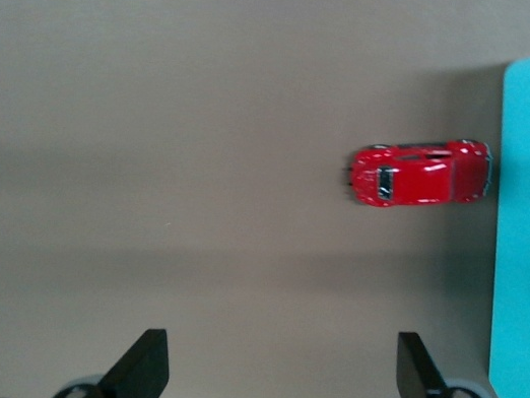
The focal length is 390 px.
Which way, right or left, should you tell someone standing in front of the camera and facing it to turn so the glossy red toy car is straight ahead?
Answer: left
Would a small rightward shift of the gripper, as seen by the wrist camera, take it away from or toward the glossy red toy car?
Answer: toward
